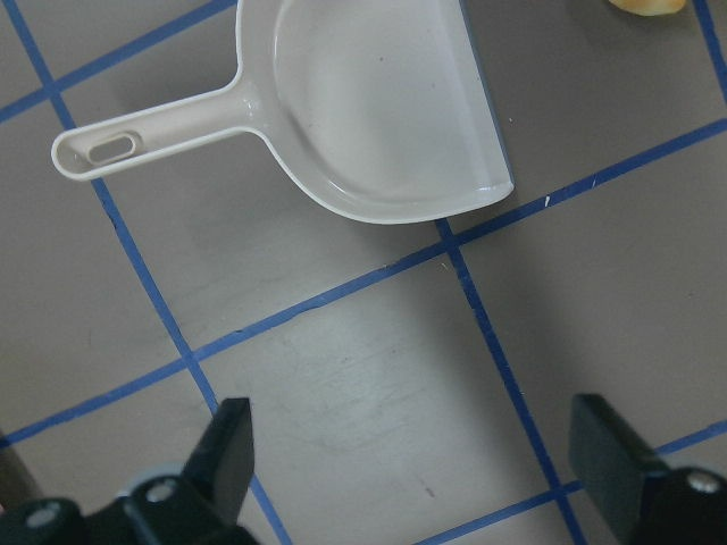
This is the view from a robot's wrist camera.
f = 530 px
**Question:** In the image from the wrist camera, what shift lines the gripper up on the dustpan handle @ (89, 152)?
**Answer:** Left 200 millimetres / up 76 millimetres.

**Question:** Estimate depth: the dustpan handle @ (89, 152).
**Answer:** 343 millimetres.

